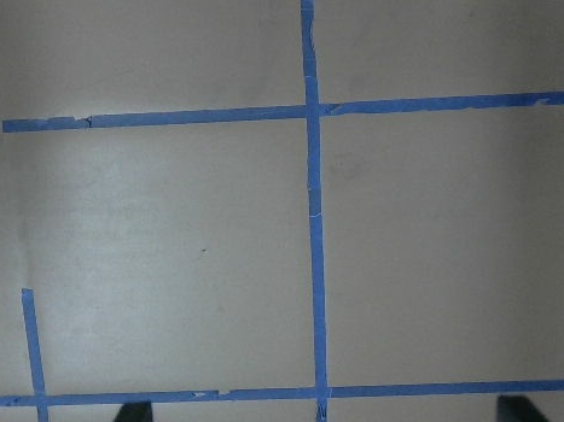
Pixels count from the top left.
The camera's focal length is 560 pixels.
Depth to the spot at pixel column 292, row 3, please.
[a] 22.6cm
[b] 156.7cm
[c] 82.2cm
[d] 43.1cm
d
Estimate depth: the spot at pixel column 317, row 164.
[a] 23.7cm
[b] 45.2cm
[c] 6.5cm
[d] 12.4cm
b
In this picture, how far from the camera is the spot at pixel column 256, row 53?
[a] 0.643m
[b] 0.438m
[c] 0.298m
b
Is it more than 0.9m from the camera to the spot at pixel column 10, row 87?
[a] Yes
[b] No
b
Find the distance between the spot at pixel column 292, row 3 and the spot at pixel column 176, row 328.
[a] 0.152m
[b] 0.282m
b
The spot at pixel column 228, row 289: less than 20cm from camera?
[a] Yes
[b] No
b
